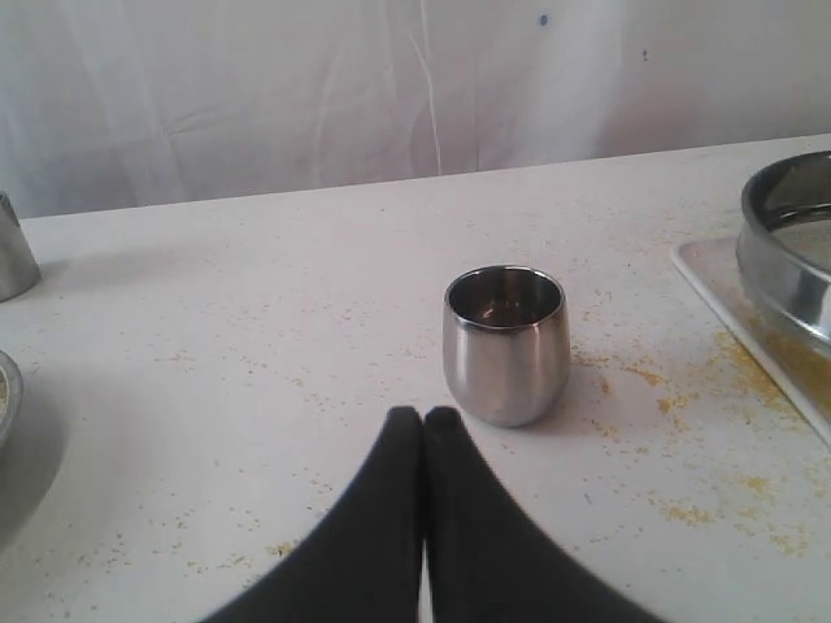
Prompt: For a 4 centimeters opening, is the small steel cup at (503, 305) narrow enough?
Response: Nope.

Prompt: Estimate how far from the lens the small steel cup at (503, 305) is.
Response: About 39.0 centimeters.

